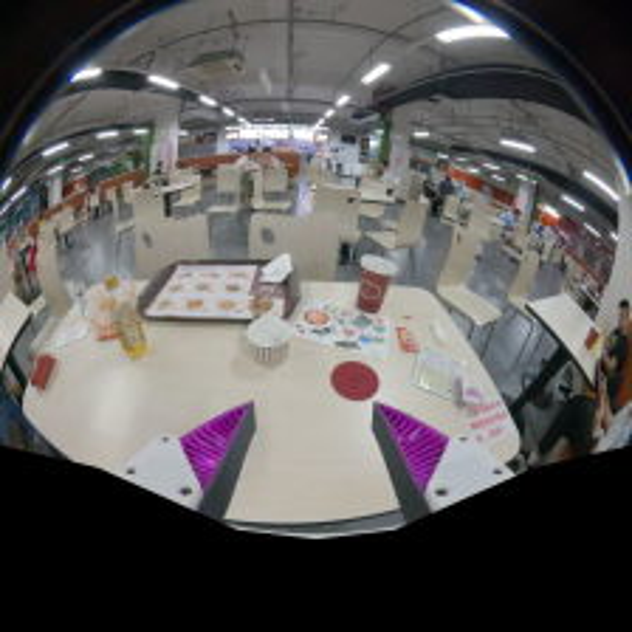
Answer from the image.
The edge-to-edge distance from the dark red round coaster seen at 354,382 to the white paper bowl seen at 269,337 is 8.4 cm.
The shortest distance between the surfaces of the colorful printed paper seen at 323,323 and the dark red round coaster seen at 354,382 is 3.1 cm.
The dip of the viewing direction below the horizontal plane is 38 deg.
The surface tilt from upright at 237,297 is 89 deg.
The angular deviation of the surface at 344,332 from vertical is 88 deg.
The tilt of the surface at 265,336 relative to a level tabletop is 0 deg.
